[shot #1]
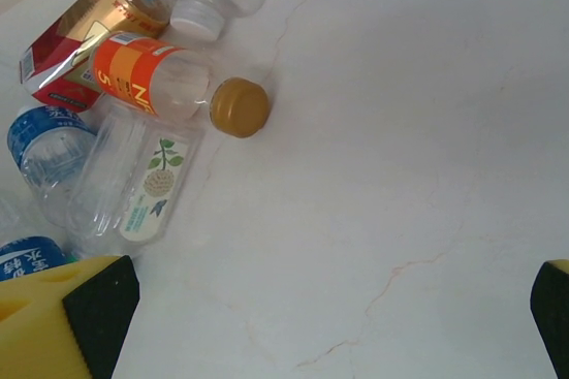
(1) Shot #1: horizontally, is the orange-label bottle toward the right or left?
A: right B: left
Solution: B: left
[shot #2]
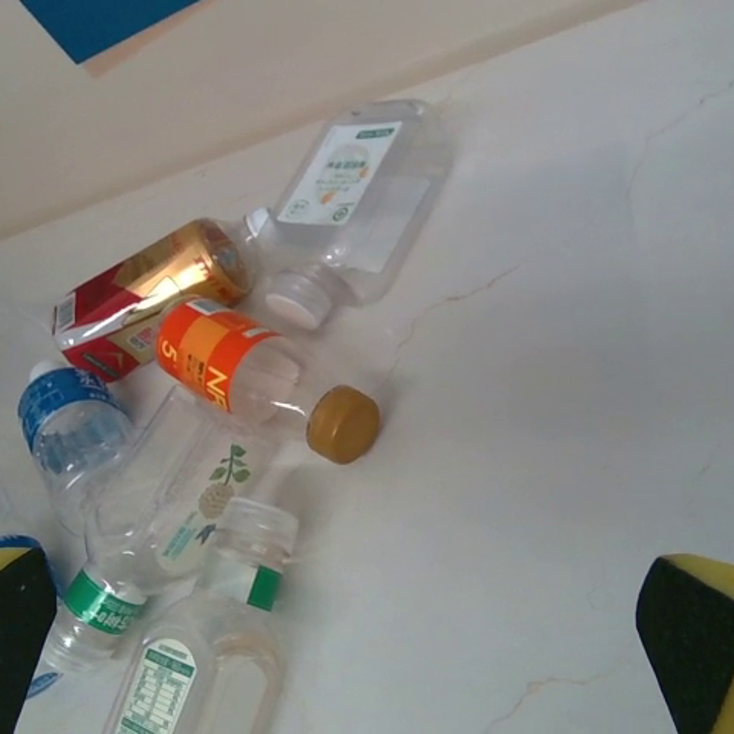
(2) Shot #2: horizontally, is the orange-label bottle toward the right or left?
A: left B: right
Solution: A: left
